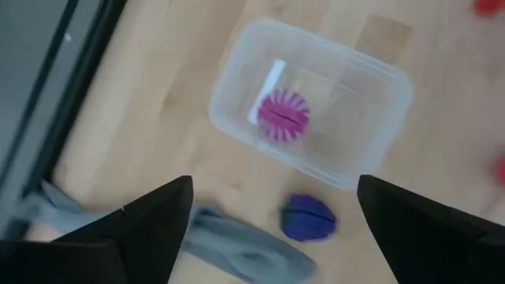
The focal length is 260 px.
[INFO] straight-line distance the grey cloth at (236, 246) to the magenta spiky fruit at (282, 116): 5.9 inches
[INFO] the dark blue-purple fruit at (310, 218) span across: 2.2 inches
